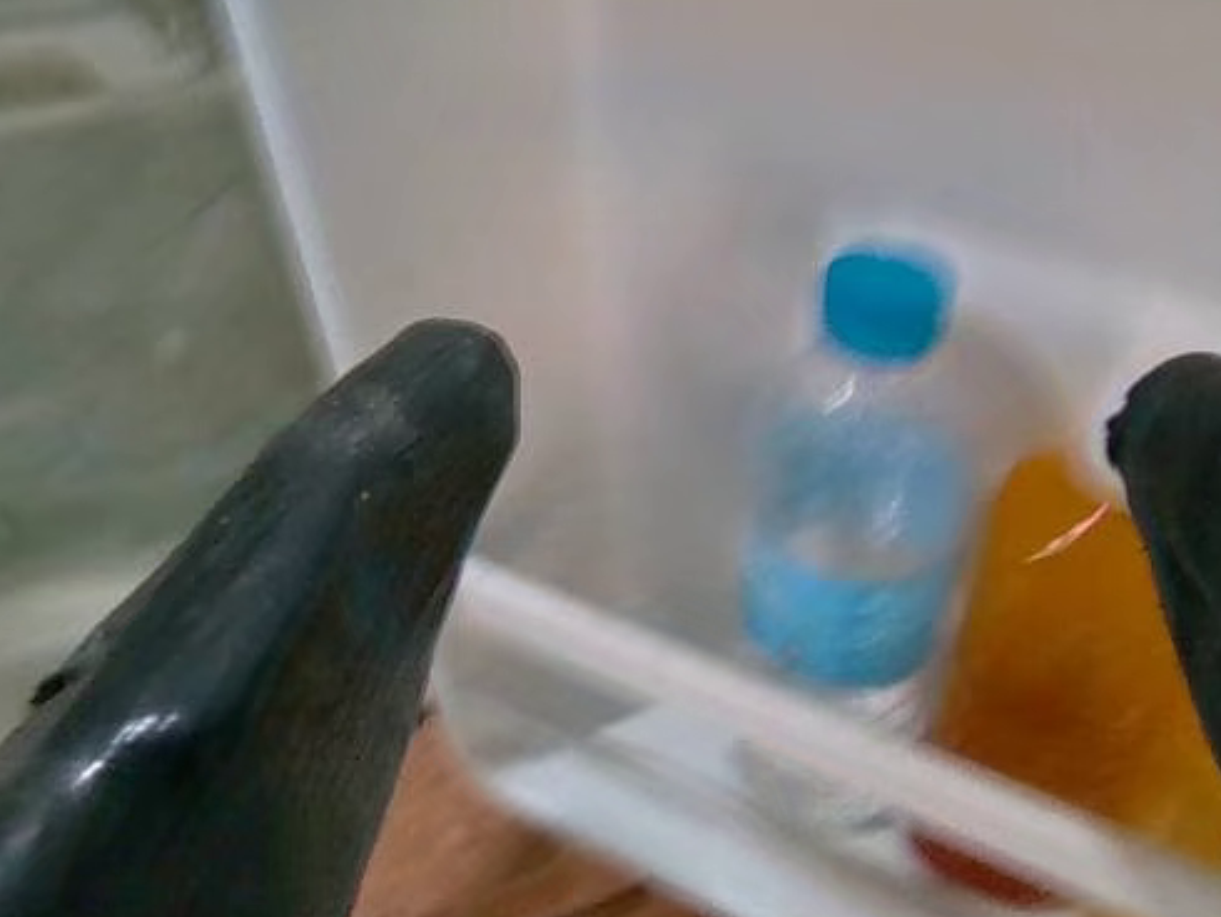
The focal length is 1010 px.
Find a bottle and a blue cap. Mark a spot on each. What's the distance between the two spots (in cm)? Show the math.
Bottle: at (863, 469), depth ~ 22.3 cm
Blue cap: at (885, 292), depth ~ 21.2 cm
Offset in the image plane ~ 3.8 cm
Depth offset = 22.3 - 21.2 = 1.1 cm
Total distance = sqrt(offset in the image plane**2 + depth offset**2) = sqrt(3.8**2 + 1.1**2) = 4.0 cm
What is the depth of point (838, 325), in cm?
21.8
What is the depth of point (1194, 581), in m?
0.087
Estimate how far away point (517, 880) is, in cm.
41.8
